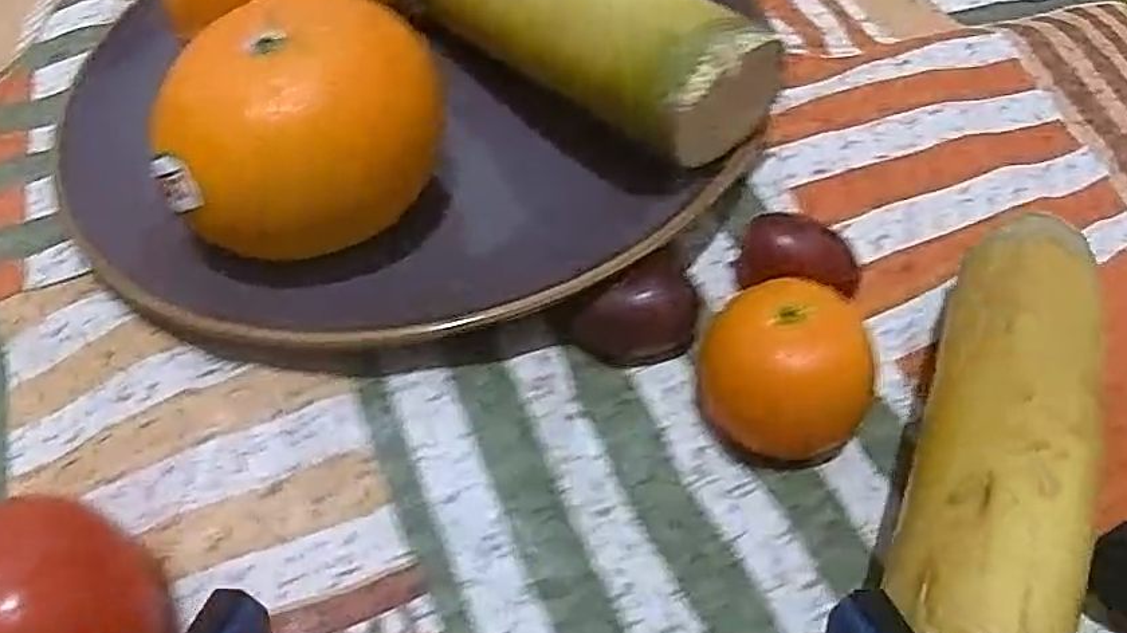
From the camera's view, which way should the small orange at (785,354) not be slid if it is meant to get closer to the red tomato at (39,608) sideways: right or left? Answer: Right
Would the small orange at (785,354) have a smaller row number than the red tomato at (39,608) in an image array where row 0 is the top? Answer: Yes
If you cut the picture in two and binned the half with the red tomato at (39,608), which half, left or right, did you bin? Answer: Left
